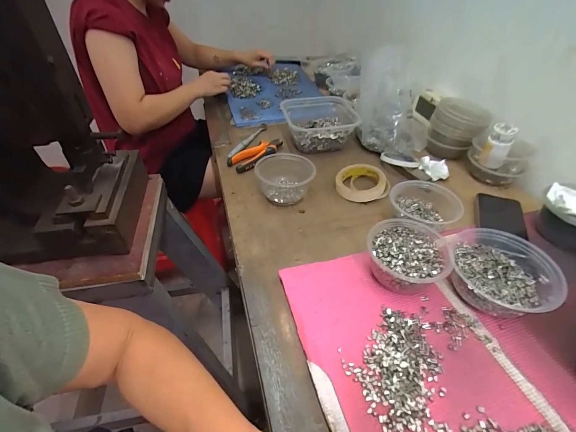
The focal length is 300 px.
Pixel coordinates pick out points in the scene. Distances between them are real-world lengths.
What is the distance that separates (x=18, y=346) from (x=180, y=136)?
93.5 centimetres

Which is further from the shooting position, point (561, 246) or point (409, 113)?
point (409, 113)

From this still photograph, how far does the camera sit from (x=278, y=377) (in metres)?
0.369

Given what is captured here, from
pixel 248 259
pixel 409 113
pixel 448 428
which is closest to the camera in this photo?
pixel 448 428

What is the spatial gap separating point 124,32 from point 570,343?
3.328 feet

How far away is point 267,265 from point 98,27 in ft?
2.192

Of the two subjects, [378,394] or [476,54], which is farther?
[476,54]

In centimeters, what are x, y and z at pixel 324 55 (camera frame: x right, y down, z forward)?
(13.5, -59.2, 112.2)

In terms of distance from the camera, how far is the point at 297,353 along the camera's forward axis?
38.9cm

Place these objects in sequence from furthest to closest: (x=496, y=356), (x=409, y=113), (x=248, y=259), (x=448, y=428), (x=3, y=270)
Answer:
(x=409, y=113), (x=248, y=259), (x=496, y=356), (x=448, y=428), (x=3, y=270)

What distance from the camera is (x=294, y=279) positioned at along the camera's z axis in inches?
18.09

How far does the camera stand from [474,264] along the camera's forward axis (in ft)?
1.419

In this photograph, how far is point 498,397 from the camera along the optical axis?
343mm

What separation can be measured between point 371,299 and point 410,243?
100 mm

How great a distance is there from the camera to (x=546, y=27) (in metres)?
0.518

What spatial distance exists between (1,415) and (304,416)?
10.43 inches

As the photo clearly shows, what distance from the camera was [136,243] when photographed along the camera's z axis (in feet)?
1.876

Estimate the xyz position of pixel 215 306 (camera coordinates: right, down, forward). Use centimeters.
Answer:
(-28.3, 35.4, 118.4)

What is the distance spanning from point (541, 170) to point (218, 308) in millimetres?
1060

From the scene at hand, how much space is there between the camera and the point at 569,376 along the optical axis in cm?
36.2

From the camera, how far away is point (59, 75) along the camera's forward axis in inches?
17.01

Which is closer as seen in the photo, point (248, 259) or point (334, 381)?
point (334, 381)

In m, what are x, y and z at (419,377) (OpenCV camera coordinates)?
(0.154, 0.188, 0.355)
